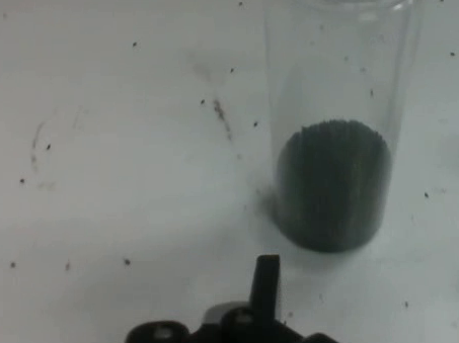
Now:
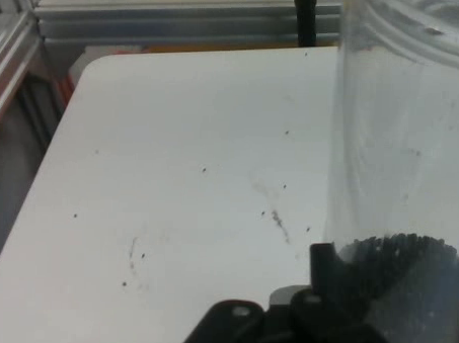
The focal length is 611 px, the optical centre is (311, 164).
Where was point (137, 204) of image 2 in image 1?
[47, 83]
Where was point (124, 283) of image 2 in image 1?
[22, 179]
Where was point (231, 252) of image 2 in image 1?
[159, 147]
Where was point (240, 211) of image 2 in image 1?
[174, 99]
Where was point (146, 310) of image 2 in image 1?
[46, 213]
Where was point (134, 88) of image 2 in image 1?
out of view
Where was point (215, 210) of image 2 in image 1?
[143, 96]
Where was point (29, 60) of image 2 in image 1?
out of view
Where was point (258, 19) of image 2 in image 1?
out of view
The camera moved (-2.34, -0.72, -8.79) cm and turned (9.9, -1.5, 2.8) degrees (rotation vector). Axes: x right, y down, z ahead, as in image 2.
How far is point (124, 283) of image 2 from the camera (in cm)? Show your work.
In image 1: (22, 179)
Lens distortion: small
Corrected for the turn = (22, 179) rotated by (-9.9, 1.5, -2.8) degrees = (39, 299)
Disparity in x = 39 - 124 = -85 px
Pixels from centre = 39 - 311 = -272 px
Depth = (focal length * move right - pixels from centre * move ahead) / disparity = (611 * (-2.34) - (-272) * (-8.79)) / (-85) = (-1429.74 - 2390.88) / (-85) = -3820.62 / (-85) = 44.9 cm
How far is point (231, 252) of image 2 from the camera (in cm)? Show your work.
In image 1: (159, 147)
Lens distortion: small
Corrected for the turn = (159, 147) rotated by (-9.9, 1.5, -2.8) degrees = (176, 260)
Disparity in x = 176 - 231 = -55 px
Pixels from centre = 176 - 311 = -135 px
Depth = (focal length * move right - pixels from centre * move ahead) / disparity = (611 * (-2.34) - (-135) * (-8.79)) / (-55) = (-1429.74 - 1186.65) / (-55) = -2616.39 / (-55) = 47.6 cm
